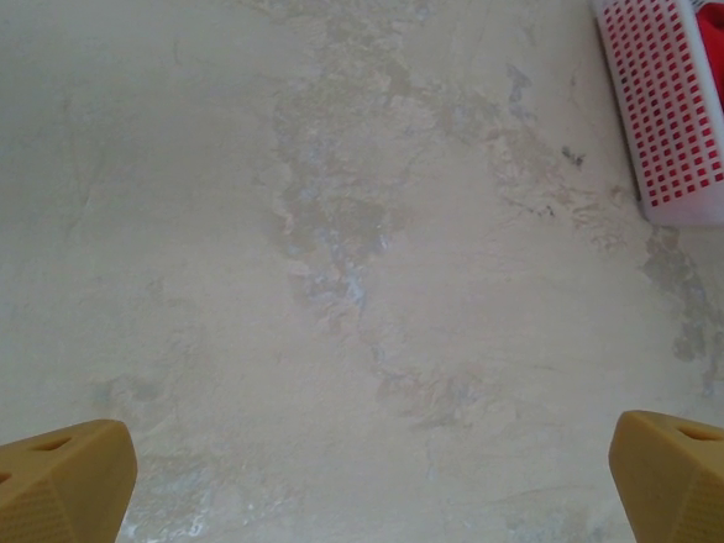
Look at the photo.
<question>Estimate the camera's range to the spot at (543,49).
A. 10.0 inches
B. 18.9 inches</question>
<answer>B.</answer>
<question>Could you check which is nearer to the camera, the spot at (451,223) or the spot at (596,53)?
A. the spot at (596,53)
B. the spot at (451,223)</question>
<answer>B.</answer>
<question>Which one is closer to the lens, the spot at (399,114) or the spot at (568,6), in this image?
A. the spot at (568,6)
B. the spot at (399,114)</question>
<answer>B.</answer>
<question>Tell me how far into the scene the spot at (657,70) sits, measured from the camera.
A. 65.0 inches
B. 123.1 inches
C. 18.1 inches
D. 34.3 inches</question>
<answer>C.</answer>
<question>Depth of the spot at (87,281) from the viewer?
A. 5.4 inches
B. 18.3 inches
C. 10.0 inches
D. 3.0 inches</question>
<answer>C.</answer>
